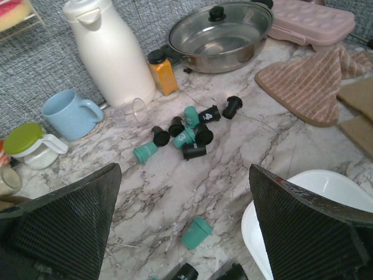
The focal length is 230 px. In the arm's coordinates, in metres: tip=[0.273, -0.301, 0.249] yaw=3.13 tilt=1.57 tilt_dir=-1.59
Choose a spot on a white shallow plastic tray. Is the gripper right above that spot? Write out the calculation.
White shallow plastic tray: at (338, 190)
Going straight down, the gripper lands at: (217, 257)
Error right in the picture ≈ 0.176 m
Error up in the picture ≈ 0.063 m
Picture right, in the arm's axes = (cos(yaw), sin(yaw)) = (cos(3.13), sin(3.13)) = (-1.000, 0.012)
Picture up, in the arm's axes = (-sin(yaw), cos(yaw)) = (-0.012, -1.000)
Move = error right × picture right + error up × picture up = 0.176 × (-1.000, 0.012) + 0.063 × (-0.012, -1.000) = (-0.177, -0.061) m
Goal = tip + move = (0.273, -0.301) + (-0.177, -0.061) = (0.096, -0.362) m
Distance to move = √((-0.177)² + (-0.061)²) = 0.187 m
Lined up (within 0.02 m)? 0.187 ≥ 0.02, so no
